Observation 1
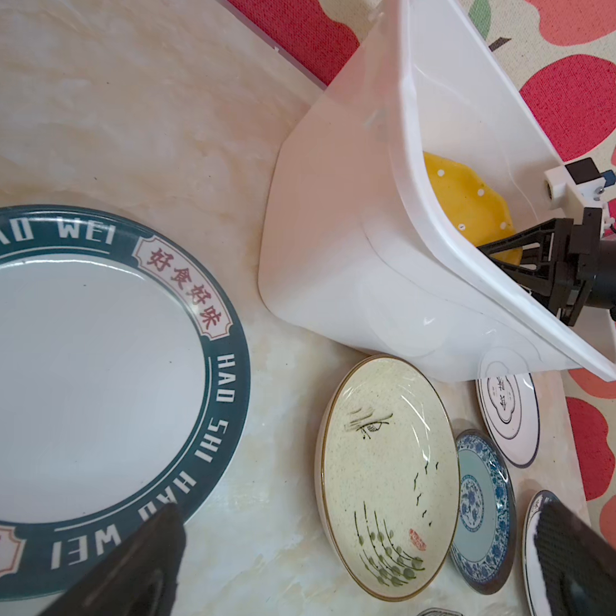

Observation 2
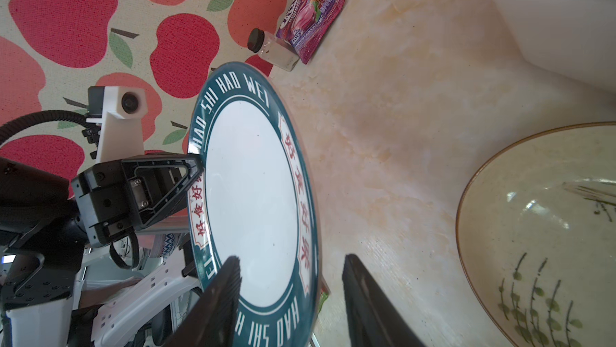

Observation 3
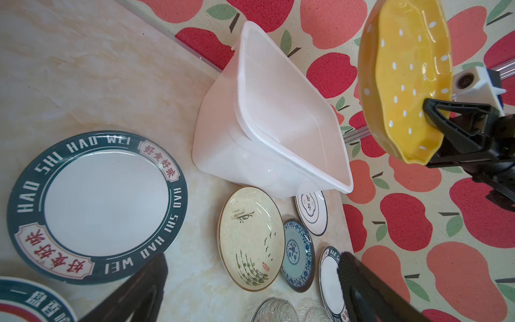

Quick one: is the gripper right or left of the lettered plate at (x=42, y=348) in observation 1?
right
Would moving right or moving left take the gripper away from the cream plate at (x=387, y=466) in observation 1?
left
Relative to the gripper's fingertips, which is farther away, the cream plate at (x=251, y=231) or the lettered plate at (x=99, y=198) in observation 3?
the cream plate
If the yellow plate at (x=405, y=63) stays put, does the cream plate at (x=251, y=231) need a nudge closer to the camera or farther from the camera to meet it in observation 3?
closer
